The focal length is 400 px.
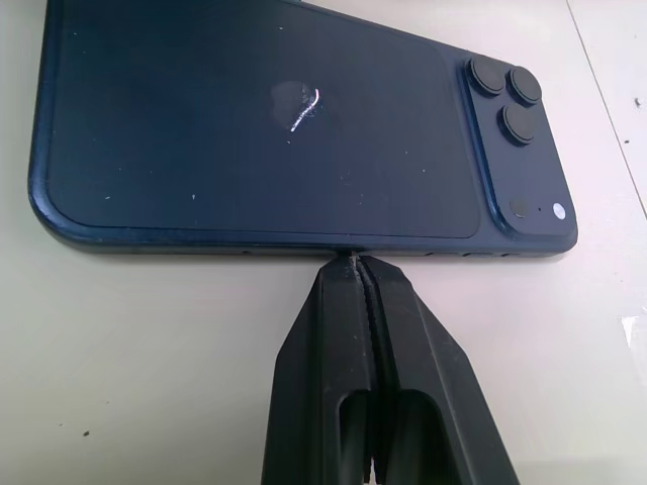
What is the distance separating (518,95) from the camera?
0.147 meters

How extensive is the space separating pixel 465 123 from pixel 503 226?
0.121ft

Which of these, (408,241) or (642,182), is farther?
(642,182)

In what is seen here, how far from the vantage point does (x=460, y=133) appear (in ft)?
0.428

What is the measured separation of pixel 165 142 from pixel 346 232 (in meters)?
0.047

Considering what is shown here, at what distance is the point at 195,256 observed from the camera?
0.091 meters

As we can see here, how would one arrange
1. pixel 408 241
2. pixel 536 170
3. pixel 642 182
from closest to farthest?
pixel 408 241 → pixel 536 170 → pixel 642 182

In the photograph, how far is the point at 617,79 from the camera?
20.3 centimetres

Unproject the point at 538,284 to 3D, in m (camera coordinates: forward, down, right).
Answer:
(0.134, 0.014, 0.074)

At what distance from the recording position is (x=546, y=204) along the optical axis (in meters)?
0.136

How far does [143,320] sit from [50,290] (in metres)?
0.019

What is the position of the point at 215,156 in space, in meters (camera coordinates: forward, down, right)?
(0.092, -0.020, -0.024)

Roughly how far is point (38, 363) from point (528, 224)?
13.6 cm

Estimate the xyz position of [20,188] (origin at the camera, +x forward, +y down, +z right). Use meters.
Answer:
(0.081, -0.011, -0.061)

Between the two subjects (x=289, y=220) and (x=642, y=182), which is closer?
(x=289, y=220)

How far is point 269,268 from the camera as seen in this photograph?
0.315 feet

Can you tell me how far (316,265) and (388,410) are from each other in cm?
4.8

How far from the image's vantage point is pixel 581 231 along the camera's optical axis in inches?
6.02

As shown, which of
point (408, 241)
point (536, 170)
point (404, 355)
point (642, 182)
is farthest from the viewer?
point (642, 182)

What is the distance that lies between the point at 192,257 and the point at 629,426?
15.0cm

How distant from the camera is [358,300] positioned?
0.244 feet

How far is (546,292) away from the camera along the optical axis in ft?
0.441

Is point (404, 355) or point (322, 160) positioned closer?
point (404, 355)
